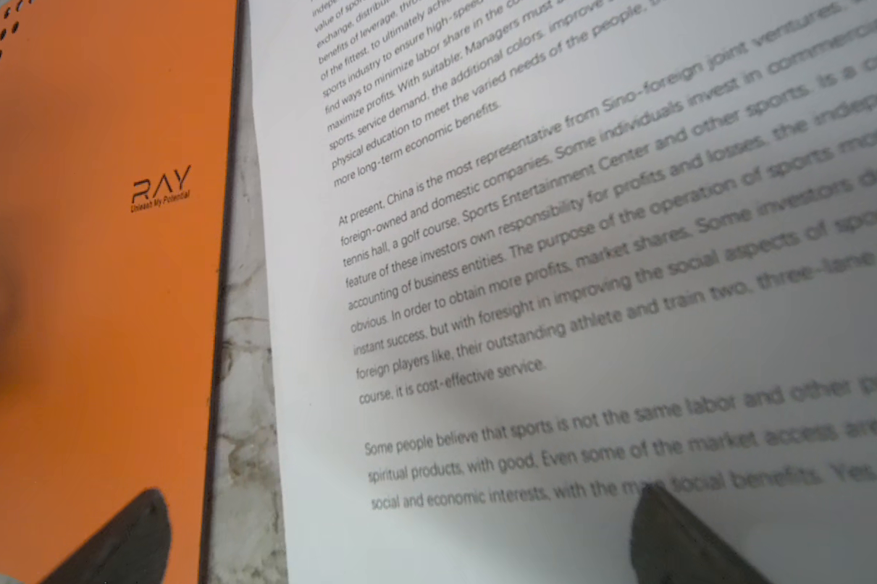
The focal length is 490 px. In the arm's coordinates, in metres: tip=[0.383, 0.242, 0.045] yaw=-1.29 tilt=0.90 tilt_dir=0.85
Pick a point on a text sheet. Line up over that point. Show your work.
Text sheet: at (697, 182)
Going straight down, the gripper lands at: (462, 486)
Offset right in the picture ≈ 0.057 m
Offset up in the picture ≈ 0.060 m
Picture right, in the arm's axes = (cos(yaw), sin(yaw)) = (cos(-1.29), sin(-1.29)) = (0.277, -0.961)
Picture up, in the arm's axes = (-sin(yaw), cos(yaw)) = (0.961, 0.277)
Move = offset right * picture right + offset up * picture up = 0.057 * (0.277, -0.961) + 0.060 * (0.961, 0.277) = (0.073, -0.038) m
Target = tip + move = (0.383, 0.242) + (0.073, -0.038) = (0.456, 0.204) m
Distance to move = sqrt(0.073^2 + (-0.038)^2) = 0.082 m
Already lined up (within 0.02 m)? 0.082 >= 0.02, so no
